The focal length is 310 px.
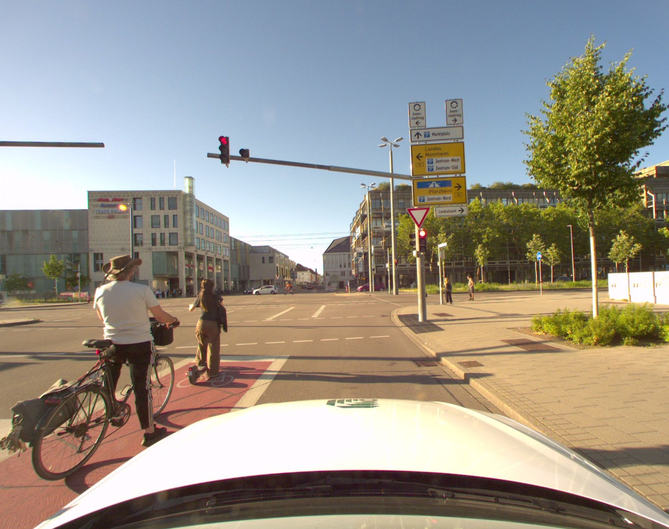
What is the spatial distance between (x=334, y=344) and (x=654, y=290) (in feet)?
51.1

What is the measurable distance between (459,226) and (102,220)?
68665 millimetres

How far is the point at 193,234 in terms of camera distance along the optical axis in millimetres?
64567

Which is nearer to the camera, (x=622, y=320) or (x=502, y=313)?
(x=622, y=320)

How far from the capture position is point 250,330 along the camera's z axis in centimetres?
1002

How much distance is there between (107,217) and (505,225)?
79.6m

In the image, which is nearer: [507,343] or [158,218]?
[507,343]

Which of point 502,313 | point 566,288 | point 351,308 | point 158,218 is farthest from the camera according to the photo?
point 158,218

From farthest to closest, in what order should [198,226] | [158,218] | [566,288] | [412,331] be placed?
[198,226], [158,218], [566,288], [412,331]

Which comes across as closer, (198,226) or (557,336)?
(557,336)

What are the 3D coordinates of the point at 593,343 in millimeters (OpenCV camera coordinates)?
(5169, 1562, 5919)

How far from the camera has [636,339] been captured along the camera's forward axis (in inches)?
238

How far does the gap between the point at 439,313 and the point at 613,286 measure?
10266 mm

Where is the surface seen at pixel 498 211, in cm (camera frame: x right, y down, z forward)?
(2930, -925, 5479)

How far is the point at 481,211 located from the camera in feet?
183

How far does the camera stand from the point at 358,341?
7.66 m

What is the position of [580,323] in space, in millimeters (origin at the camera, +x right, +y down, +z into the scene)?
(5257, 1250, 6358)

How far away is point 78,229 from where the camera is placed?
63.0 m

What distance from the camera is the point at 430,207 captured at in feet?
37.0

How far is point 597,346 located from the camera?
5762 millimetres

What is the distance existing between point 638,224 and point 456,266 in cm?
3578

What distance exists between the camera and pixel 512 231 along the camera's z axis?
6806 centimetres

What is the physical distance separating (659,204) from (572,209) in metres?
88.9
